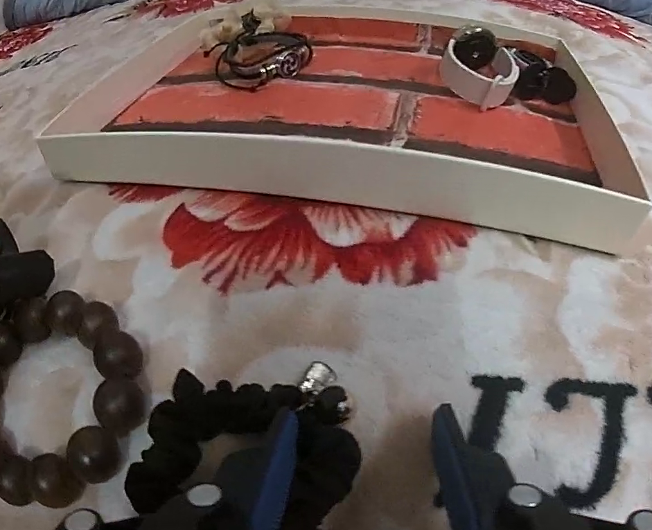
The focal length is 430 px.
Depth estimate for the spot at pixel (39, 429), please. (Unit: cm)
12.8

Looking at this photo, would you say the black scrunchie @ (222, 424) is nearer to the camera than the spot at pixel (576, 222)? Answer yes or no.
yes

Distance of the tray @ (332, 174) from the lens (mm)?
182

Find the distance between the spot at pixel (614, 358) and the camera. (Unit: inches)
5.2

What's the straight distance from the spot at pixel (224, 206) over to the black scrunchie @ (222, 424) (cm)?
11.3

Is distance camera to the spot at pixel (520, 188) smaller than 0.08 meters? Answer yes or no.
no

